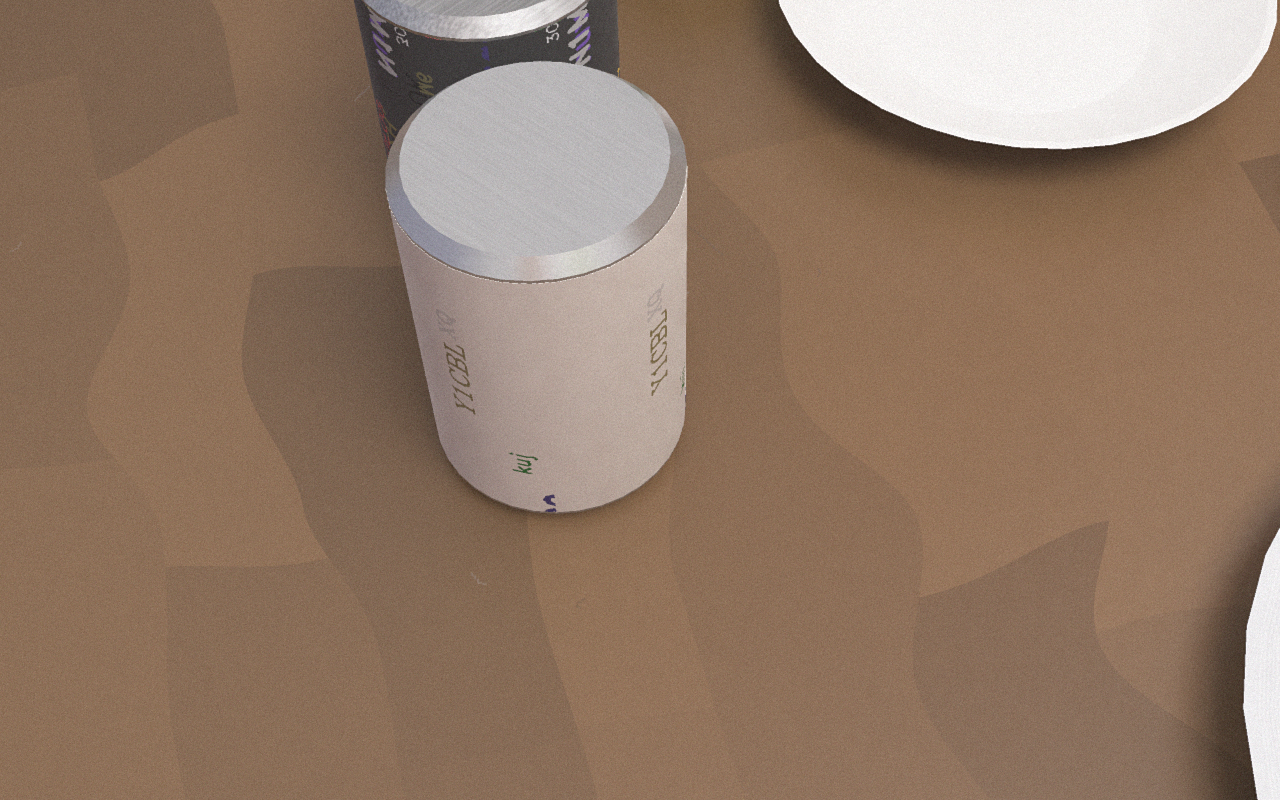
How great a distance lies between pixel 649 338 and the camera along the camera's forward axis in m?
0.402

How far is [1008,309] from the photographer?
49.3 cm

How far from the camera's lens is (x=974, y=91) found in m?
0.545

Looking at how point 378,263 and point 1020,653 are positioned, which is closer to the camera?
point 1020,653

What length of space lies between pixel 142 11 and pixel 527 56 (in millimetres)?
229

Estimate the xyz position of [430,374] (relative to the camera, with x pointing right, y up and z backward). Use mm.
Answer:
(-56, 7, -425)

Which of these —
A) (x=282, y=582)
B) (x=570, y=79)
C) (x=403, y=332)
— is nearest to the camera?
(x=570, y=79)

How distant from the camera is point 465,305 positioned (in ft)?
1.243

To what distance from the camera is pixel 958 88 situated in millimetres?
546

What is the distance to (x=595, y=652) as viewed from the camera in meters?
0.427

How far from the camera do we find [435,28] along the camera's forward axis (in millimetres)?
415

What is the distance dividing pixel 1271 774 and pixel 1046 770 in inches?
2.13

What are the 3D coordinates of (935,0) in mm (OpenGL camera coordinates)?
(107, 145, -573)

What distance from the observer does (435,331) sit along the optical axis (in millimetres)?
399

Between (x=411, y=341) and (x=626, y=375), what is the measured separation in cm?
10.9

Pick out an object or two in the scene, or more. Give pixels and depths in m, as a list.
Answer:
- can (547,280): 0.366 m

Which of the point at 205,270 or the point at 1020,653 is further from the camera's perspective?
the point at 205,270

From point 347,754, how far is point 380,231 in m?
0.183
